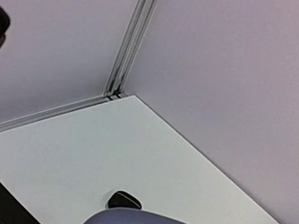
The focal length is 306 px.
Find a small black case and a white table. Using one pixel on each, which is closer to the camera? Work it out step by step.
Small black case: pixel (123, 200), depth ≈ 49.5 cm
White table: pixel (82, 163), depth ≈ 54.9 cm
Comparison: 49.5 < 54.9
Closer: small black case
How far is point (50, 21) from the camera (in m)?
0.537
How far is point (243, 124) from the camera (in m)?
0.618
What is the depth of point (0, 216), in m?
0.106
